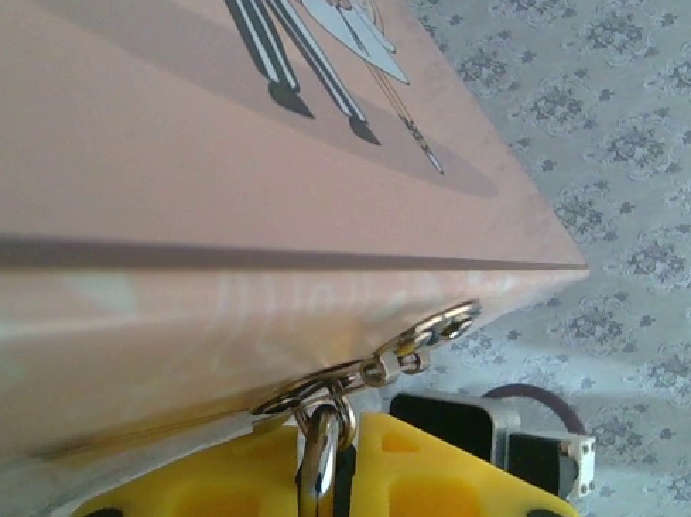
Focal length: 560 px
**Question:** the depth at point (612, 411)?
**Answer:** 592 millimetres

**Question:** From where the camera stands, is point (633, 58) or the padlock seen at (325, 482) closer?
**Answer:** the padlock seen at (325, 482)

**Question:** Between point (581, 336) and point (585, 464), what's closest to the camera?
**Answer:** point (585, 464)

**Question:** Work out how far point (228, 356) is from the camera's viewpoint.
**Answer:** 56 millimetres

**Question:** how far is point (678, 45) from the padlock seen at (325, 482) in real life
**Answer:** 623 millimetres

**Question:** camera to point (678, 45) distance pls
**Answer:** 545 millimetres

